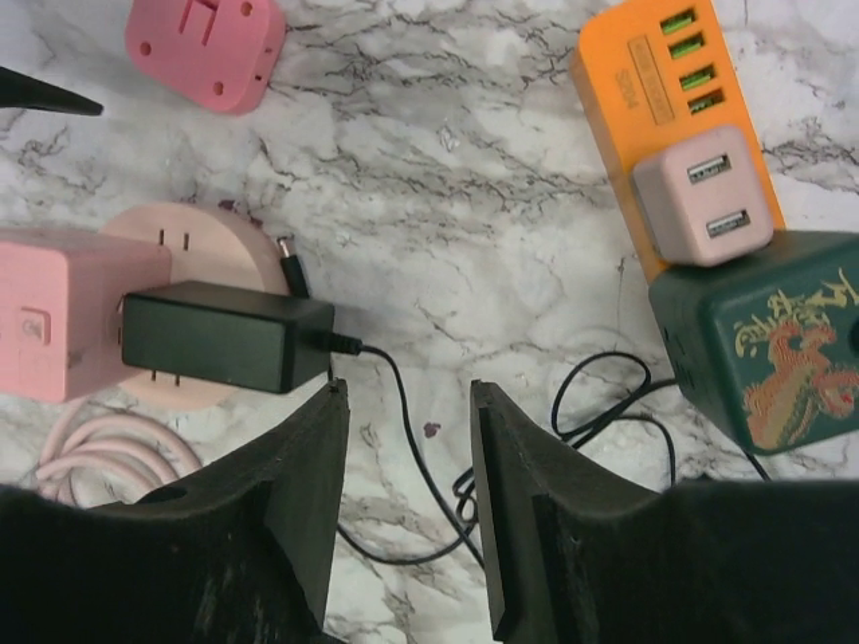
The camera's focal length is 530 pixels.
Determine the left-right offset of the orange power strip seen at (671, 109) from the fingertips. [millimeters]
For the orange power strip seen at (671, 109): 97 mm right.

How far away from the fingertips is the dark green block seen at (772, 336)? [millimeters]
The gap is 106 mm.

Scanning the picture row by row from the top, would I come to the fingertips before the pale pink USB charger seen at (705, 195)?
Nope.

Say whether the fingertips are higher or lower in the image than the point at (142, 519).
The fingertips are higher in the image.

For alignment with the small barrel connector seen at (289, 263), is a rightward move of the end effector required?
Nope.

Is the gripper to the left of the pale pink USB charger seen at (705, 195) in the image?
Yep.

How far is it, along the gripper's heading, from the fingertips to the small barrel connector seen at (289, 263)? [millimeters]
Still 109 mm.

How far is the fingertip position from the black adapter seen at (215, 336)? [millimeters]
About 92 mm straight-line.

